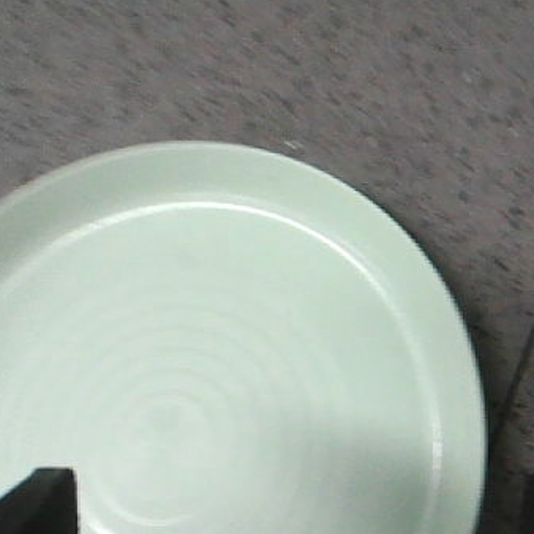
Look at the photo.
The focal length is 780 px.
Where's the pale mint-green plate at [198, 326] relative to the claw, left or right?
left
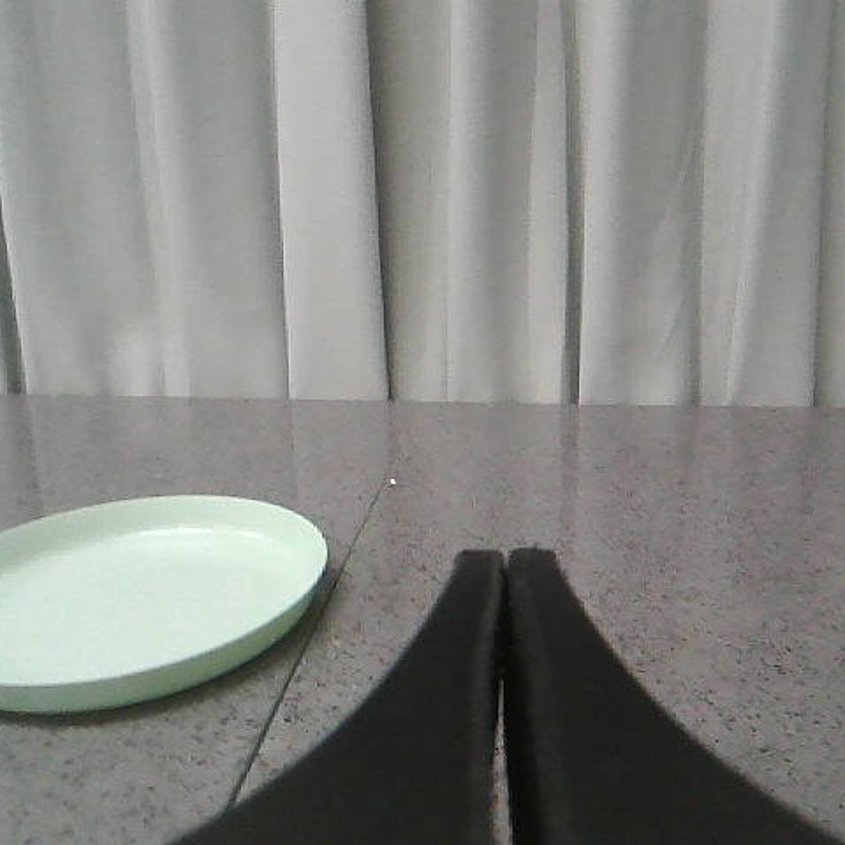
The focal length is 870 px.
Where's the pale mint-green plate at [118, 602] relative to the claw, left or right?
left
